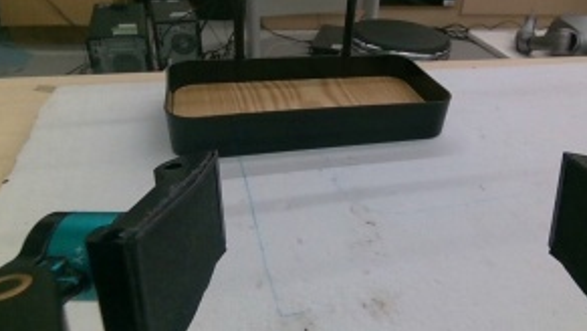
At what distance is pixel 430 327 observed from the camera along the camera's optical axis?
18.6cm

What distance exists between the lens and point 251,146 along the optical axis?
29.9 cm

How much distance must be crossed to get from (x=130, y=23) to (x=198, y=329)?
1.475 meters

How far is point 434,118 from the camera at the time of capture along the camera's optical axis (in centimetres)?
32.3

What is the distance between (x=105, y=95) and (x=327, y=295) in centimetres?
27.1

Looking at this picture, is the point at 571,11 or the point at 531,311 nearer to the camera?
the point at 531,311

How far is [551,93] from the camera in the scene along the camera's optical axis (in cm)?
44.1

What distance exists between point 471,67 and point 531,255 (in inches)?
12.95

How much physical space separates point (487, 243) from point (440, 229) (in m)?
0.026

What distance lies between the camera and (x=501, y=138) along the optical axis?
345 millimetres

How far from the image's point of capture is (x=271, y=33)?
2.040m

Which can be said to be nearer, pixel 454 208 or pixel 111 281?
pixel 111 281

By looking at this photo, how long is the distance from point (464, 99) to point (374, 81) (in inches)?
3.91

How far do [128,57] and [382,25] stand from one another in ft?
2.627

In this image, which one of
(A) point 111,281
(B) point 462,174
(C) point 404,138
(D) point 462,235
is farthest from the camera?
(C) point 404,138

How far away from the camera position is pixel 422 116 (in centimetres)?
31.8

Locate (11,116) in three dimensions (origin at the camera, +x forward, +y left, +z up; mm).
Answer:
(370, 221, 40)

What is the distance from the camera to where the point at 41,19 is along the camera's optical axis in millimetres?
2213

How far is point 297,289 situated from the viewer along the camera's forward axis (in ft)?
0.669

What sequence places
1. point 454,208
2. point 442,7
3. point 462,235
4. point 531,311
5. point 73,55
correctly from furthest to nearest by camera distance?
point 442,7
point 73,55
point 454,208
point 462,235
point 531,311

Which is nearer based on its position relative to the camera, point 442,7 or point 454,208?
point 454,208

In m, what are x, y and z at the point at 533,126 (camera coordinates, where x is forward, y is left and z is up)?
(0.369, -0.216, 0.035)

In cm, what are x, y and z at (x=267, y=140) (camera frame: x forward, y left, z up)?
(29.9, 1.7, 1.7)
